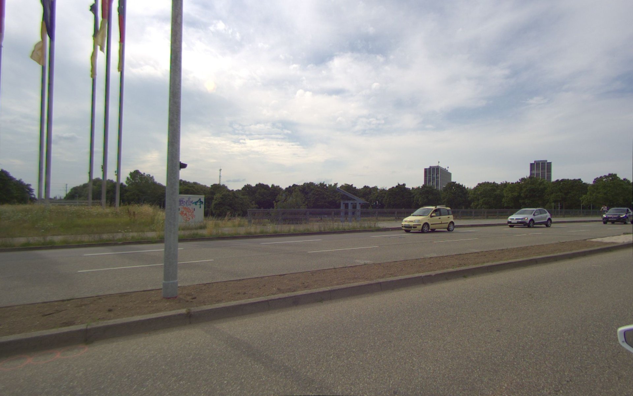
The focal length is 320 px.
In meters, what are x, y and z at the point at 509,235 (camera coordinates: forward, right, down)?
(14.79, 8.70, 1.53)

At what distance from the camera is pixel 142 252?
1043cm

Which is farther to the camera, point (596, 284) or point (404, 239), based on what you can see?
point (404, 239)

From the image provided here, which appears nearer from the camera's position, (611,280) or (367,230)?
(611,280)

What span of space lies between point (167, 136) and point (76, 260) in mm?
7083

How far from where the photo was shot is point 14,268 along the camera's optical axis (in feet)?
25.6

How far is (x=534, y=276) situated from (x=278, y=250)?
686 centimetres

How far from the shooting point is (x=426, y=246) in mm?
11060

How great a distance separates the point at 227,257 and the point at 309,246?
123 inches

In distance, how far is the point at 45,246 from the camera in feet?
41.4

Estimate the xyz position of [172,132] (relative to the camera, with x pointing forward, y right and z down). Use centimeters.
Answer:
(440, -198, -88)

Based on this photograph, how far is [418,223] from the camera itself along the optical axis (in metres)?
19.5

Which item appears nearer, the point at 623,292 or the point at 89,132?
the point at 623,292

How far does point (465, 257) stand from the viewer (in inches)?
298

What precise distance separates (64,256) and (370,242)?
10143 mm

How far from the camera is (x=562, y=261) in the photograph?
7950mm

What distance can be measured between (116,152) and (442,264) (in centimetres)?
3024

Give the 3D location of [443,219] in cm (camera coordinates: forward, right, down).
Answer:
(1998, 770, 111)

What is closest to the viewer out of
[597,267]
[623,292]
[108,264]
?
[623,292]

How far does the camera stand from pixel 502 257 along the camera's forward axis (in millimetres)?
7696

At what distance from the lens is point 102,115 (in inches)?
988

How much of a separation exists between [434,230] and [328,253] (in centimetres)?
1051

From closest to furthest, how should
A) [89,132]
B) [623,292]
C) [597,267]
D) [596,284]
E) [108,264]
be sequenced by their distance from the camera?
1. [623,292]
2. [596,284]
3. [597,267]
4. [108,264]
5. [89,132]
